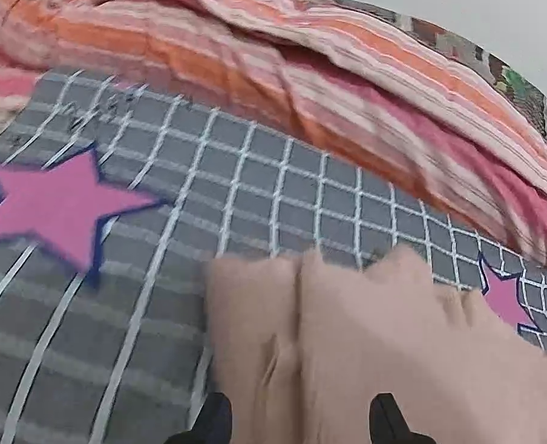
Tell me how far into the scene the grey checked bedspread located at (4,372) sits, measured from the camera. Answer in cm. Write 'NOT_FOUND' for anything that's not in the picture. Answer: 13.0 cm
